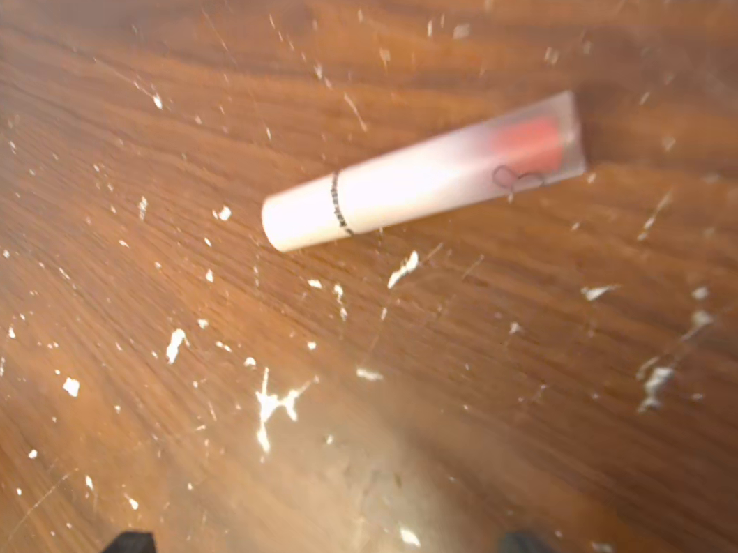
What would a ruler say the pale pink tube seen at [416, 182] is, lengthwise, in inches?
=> Approx. 4 in.
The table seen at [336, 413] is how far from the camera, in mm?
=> Approx. 152 mm.
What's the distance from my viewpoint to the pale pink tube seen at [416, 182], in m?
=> Approx. 0.13 m.
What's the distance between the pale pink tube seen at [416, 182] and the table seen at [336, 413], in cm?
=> Approx. 7 cm.
